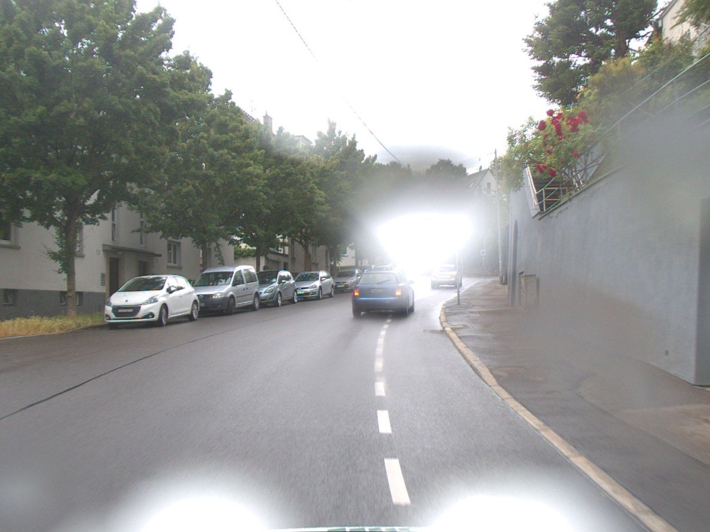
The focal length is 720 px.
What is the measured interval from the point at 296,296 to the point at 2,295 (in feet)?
46.3

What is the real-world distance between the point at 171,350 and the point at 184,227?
18.2m

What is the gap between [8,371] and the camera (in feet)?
33.2

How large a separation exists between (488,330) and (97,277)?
1871 cm

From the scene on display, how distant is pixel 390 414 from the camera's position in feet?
24.4

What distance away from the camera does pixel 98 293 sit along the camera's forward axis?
2905 cm

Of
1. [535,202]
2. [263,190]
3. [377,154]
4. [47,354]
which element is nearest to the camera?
[47,354]

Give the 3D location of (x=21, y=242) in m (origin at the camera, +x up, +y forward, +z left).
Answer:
(0.77, 24.60, 11.50)

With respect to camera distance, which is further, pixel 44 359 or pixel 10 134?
pixel 10 134

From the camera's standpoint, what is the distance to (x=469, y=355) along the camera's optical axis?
1236cm

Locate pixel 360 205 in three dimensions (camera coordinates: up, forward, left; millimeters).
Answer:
(4193, 52047, -424)

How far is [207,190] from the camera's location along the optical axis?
104ft

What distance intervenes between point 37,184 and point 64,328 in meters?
3.82

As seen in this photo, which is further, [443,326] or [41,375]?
[443,326]

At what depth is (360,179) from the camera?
172ft

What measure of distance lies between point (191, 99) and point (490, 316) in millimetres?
10599

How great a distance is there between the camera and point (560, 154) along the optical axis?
14320 mm

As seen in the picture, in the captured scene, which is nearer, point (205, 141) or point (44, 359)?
point (44, 359)

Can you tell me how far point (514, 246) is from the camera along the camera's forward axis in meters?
25.5

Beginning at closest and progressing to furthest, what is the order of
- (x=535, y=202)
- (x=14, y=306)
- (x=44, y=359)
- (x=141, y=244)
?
(x=44, y=359) → (x=535, y=202) → (x=14, y=306) → (x=141, y=244)

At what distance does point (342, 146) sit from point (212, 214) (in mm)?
25915

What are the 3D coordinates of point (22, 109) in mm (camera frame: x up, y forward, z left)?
(4080, 19412, 9063)

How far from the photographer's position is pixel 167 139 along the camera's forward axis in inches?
945
